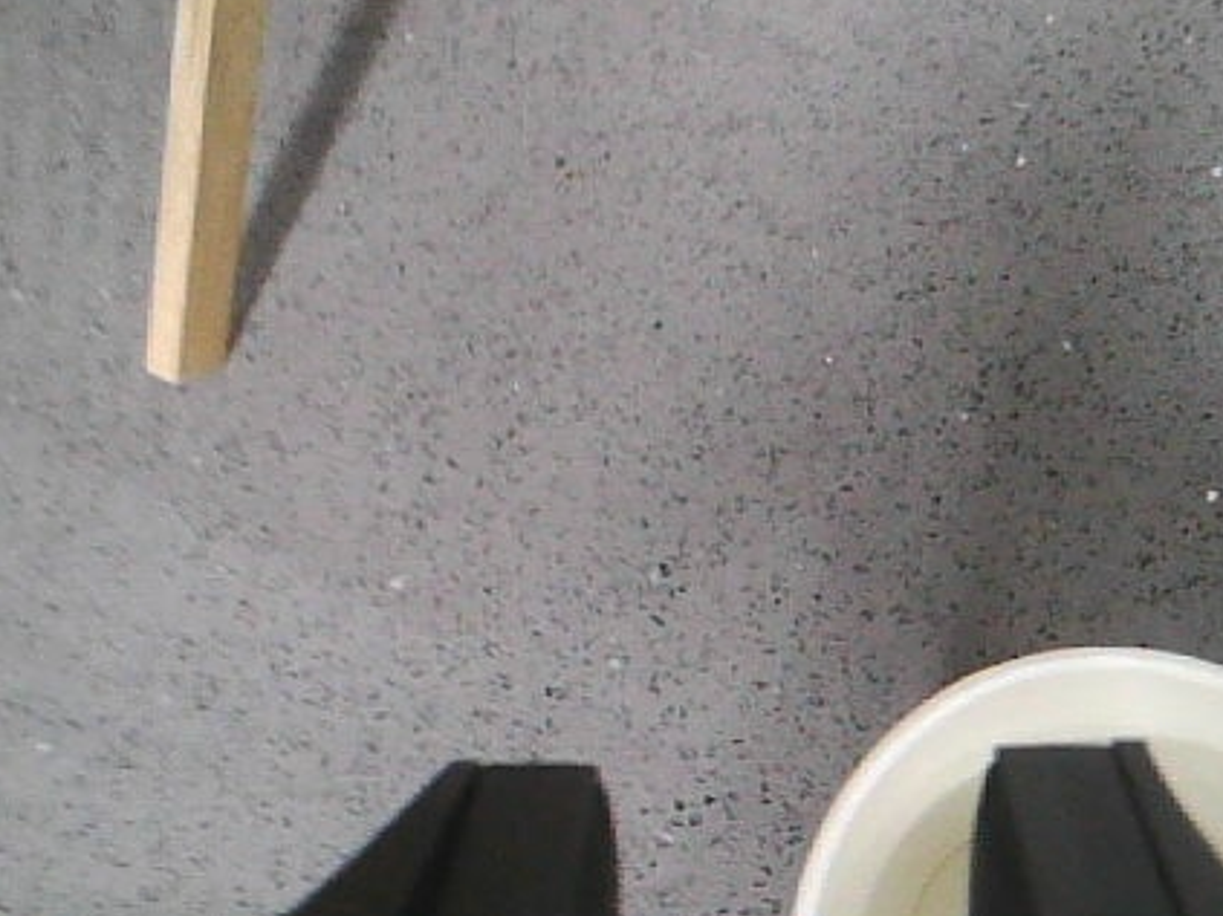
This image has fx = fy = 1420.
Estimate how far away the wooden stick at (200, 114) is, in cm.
33.0
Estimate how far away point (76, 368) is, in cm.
37.1
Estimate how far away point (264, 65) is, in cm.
39.7
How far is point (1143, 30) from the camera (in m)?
0.380
